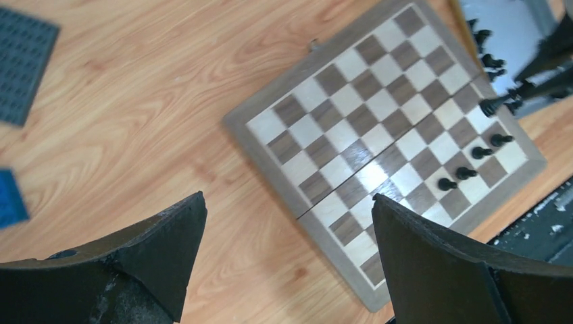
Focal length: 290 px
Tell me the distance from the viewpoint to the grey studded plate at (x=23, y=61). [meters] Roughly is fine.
0.33

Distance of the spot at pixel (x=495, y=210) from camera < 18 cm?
Nope

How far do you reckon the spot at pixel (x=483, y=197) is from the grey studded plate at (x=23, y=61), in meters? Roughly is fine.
0.56

